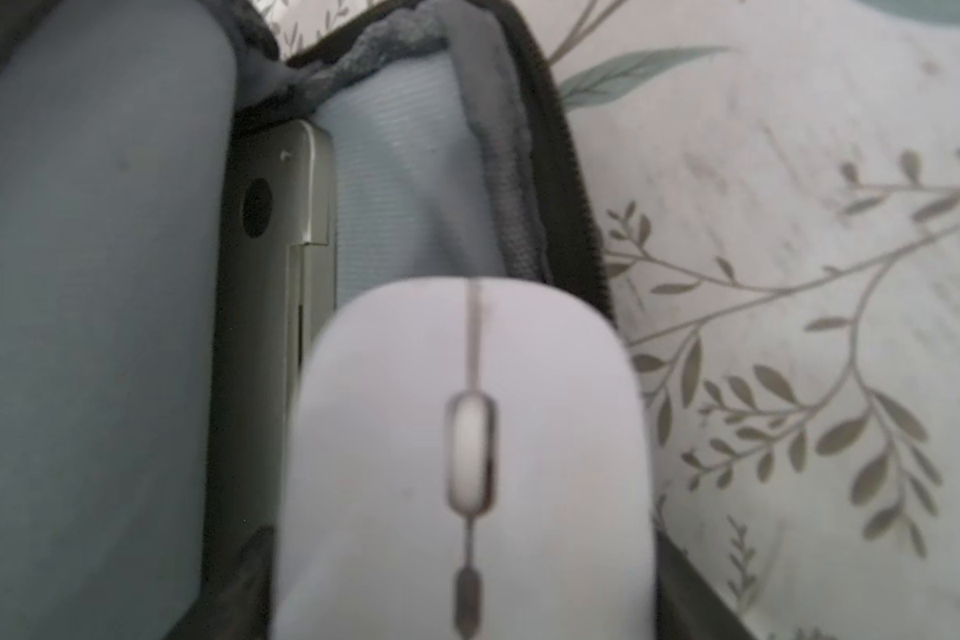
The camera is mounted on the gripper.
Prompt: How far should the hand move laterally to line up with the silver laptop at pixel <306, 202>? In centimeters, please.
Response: left by 4.0

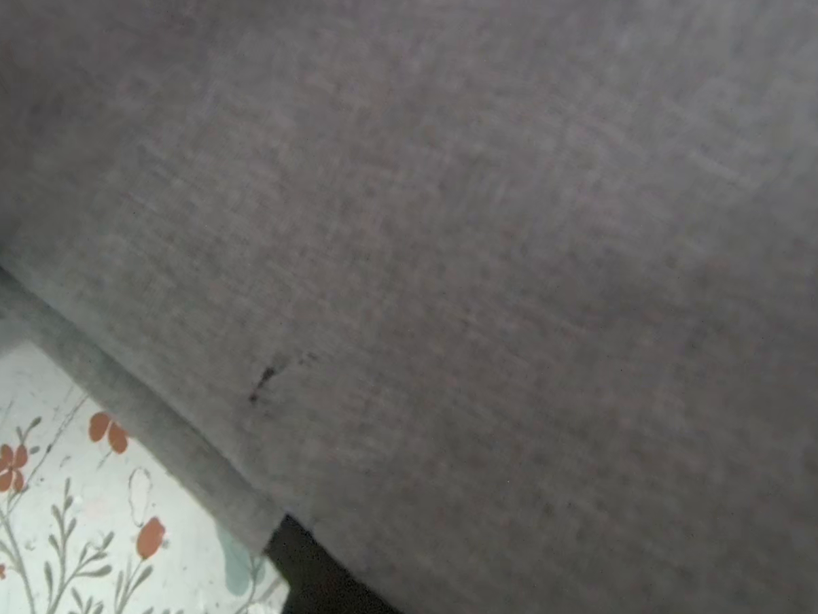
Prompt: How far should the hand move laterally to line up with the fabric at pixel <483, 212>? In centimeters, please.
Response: right by 2.0

